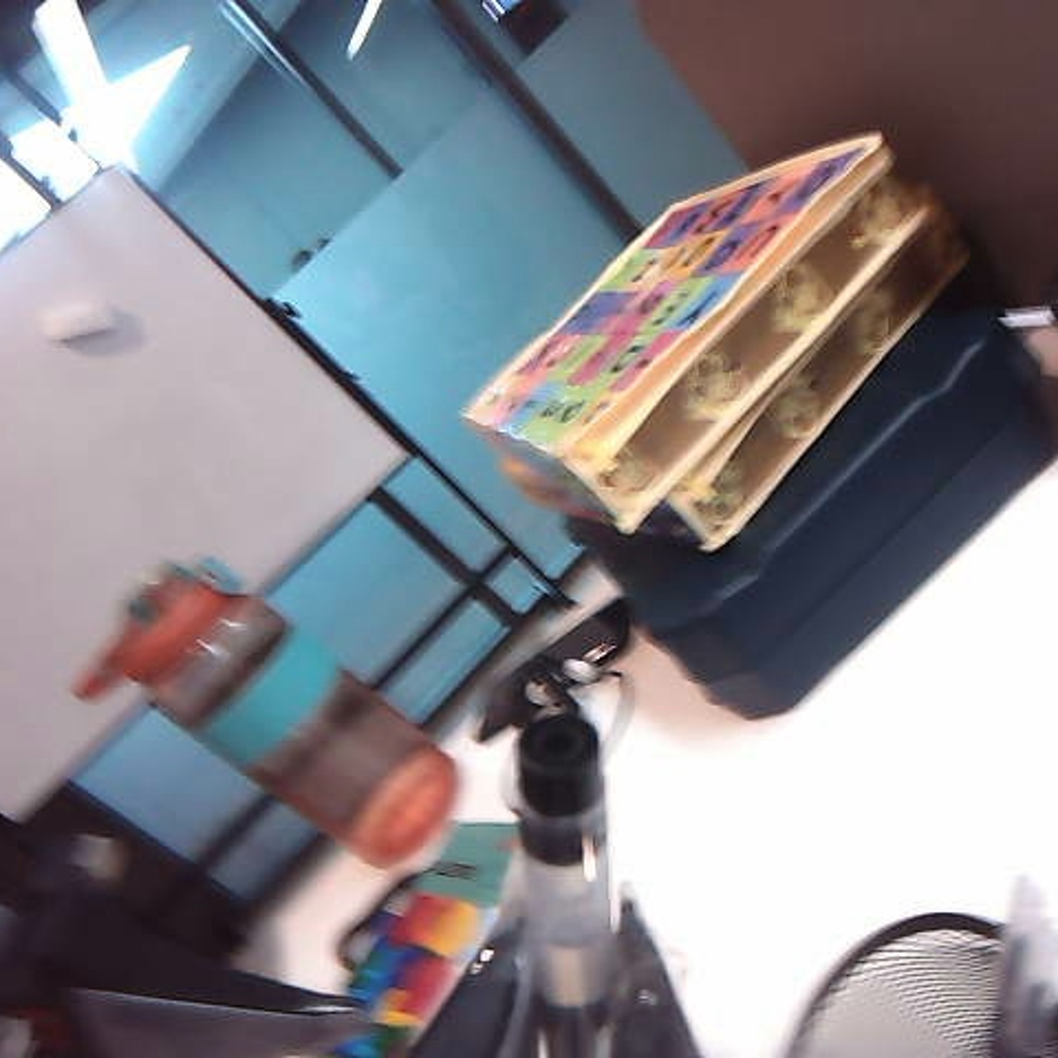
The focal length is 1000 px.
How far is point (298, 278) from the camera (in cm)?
292.3
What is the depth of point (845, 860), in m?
0.477
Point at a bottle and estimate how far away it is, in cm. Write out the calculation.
Position in the image: (214, 655)
Opposite edges: (125, 621), (450, 807)
Size in pixels = √((450 - 125)² + (807 - 621)²) = 374 px
Actual size ≈ 26.7 cm
Depth = focal length · actual size / size in pixels = 1000 · 26.7 / 374 = 71.4 cm
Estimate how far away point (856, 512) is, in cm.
56.0
